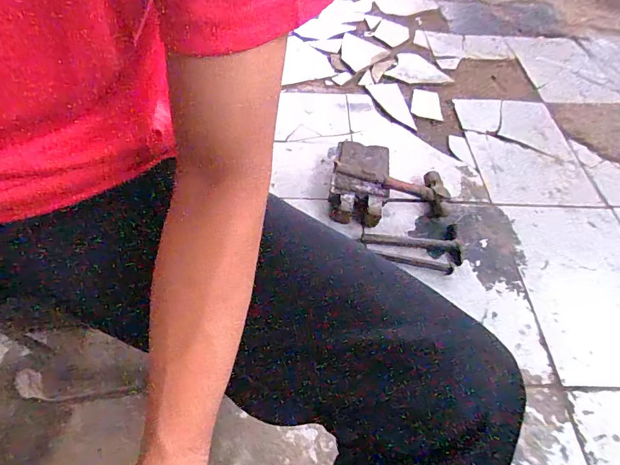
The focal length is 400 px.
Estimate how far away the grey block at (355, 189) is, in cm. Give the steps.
Endpoints: (363, 144), (363, 226)
Physical size ≈ 18.6 cm
Apparent size = 226 - 144 = 82 px
Distance = focal length × physical size / apparent size = 400 × 18.6 / 82 = 90.7 cm
